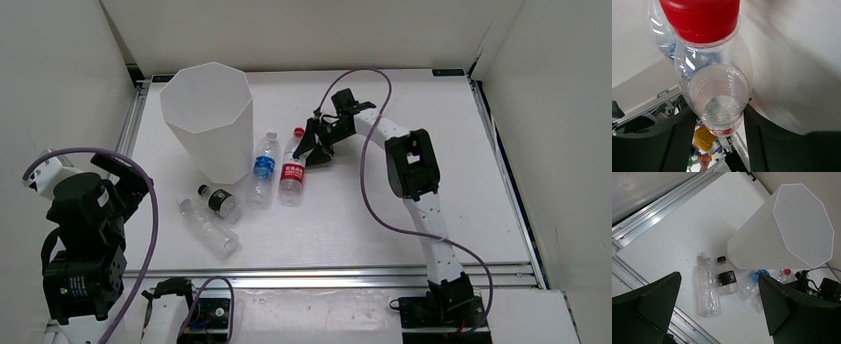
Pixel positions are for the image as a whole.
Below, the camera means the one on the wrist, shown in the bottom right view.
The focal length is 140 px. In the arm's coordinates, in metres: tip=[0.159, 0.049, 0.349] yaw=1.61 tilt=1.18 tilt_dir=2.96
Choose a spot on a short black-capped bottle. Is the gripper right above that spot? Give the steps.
Short black-capped bottle: at (727, 278)
Spot straight below the gripper: (673, 287)
Error right in the image ≈ 0.160 m
Error up in the image ≈ 0.029 m
Image right, in the arm's axes = (cos(yaw), sin(yaw)) = (cos(1.61), sin(1.61)) = (-0.039, 0.999)
Image up, in the arm's axes = (-sin(yaw), cos(yaw)) = (-0.999, -0.039)
Move = error right × image right + error up × image up = 0.160 × (-0.039, 0.999) + 0.029 × (-0.999, -0.039) = (-0.035, 0.159) m
New position = tip + move = (0.159, 0.049) + (-0.035, 0.159) = (0.124, 0.208) m
Distance to move = √((-0.035)² + 0.159²) = 0.163 m
Lined up (within 0.02 m)? 0.163 ≥ 0.02, so no
